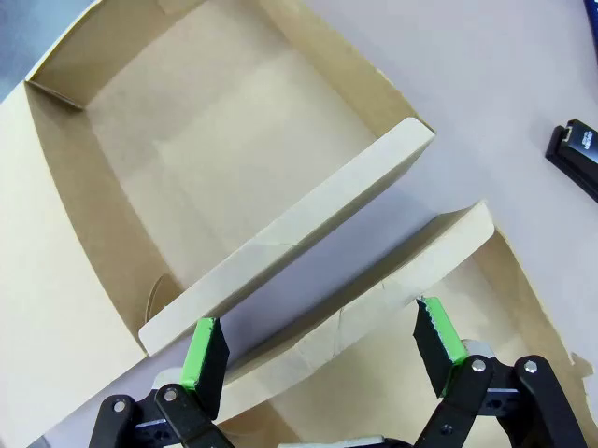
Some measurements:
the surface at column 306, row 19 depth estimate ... 18.7 centimetres
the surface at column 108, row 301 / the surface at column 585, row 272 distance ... 35.4 centimetres
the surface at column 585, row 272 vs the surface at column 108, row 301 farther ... the surface at column 585, row 272
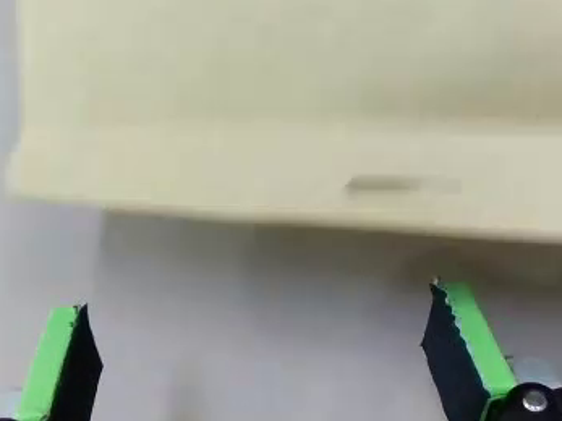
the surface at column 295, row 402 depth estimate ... 18.9 centimetres
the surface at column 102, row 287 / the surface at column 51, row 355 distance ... 10.5 centimetres
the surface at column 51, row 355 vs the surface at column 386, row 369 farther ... the surface at column 386, row 369
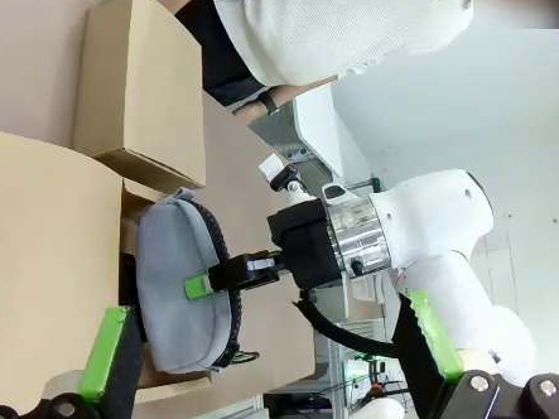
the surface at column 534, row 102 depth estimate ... 340.5 centimetres
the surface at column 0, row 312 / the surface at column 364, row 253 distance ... 34.5 centimetres
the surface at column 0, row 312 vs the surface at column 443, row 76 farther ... the surface at column 443, row 76
